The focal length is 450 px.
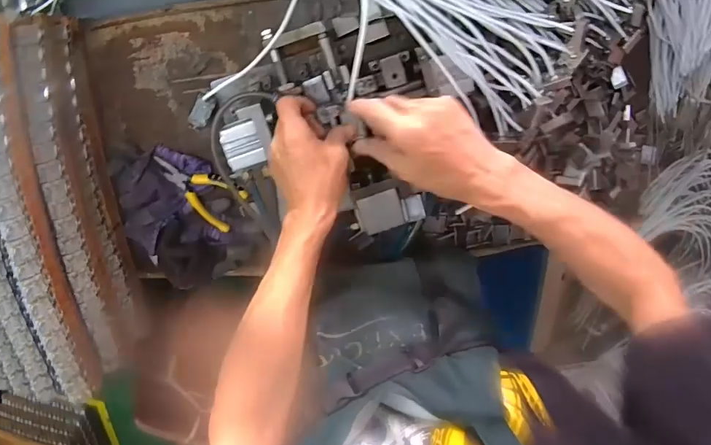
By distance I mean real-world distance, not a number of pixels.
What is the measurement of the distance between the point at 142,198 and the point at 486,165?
44.7 cm

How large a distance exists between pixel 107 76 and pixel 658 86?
2.906 feet

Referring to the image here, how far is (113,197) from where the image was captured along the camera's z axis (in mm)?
578

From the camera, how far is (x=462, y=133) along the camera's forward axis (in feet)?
1.23

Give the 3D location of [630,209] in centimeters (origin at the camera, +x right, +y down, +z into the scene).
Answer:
(49.7, -0.5, 69.9)

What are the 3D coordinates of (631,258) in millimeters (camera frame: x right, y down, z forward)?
(259, 42, 363)

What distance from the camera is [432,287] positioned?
0.46 m

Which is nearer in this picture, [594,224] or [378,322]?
[594,224]

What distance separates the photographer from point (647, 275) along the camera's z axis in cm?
35.3

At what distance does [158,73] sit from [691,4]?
2.597 feet

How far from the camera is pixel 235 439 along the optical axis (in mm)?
338

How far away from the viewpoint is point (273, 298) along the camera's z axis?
0.41 meters

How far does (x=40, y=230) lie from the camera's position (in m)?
0.41

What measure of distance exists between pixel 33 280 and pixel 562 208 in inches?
21.61

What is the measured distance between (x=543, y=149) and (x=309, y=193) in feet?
1.19

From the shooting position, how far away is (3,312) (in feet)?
1.34

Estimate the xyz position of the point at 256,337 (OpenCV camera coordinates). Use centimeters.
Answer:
(-8.6, 10.5, 38.9)

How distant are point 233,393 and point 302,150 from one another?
0.786ft

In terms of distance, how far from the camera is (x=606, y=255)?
1.205ft
